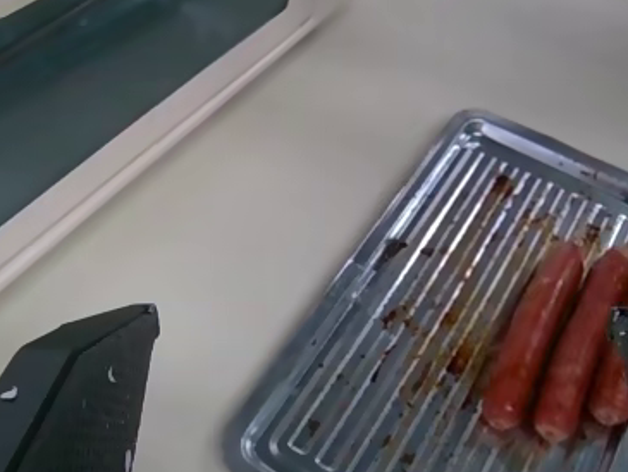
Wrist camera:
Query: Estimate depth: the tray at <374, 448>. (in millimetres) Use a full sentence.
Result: The z-distance from the camera to the tray at <374, 448> is 247 millimeters.
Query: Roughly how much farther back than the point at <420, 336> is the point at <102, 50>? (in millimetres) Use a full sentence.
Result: The distance from the camera to the point at <102, 50> minus the distance to the point at <420, 336> comes out to 83 millimeters.
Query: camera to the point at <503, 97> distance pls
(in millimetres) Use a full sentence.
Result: The distance from the camera to the point at <503, 97> is 368 millimeters.
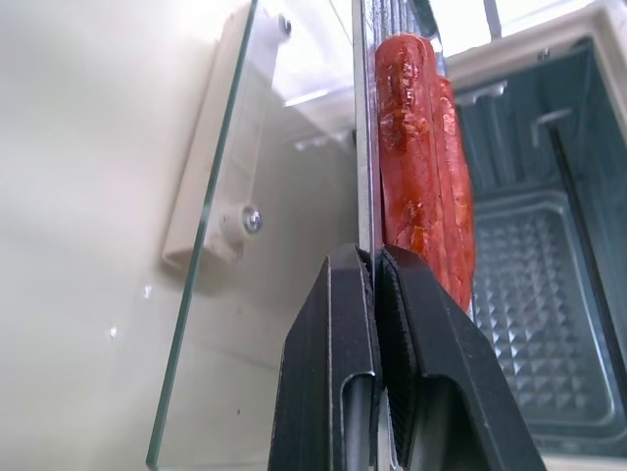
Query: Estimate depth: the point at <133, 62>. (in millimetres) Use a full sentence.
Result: The z-distance from the camera to the point at <133, 62> is 156 millimeters.
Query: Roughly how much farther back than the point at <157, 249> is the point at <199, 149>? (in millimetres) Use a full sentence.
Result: The distance from the camera to the point at <199, 149> minus the distance to the point at <157, 249> comes out to 31 millimeters.
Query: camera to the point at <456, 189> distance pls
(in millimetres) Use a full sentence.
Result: The distance from the camera to the point at <456, 189> is 128 millimeters.
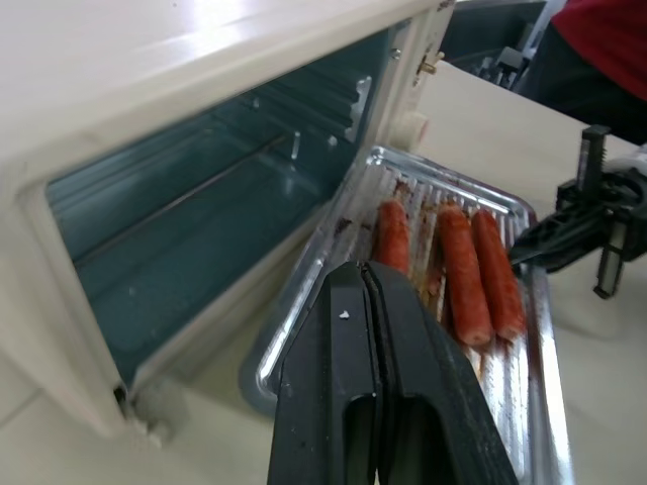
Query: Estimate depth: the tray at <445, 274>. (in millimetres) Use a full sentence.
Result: The z-distance from the camera to the tray at <445, 274> is 239 millimeters.
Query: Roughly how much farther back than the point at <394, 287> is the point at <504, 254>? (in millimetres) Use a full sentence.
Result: The distance from the camera to the point at <504, 254> minus the distance to the point at <394, 287> comes out to 159 millimeters.
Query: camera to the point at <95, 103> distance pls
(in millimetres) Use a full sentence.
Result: The distance from the camera to the point at <95, 103> is 101 millimeters.
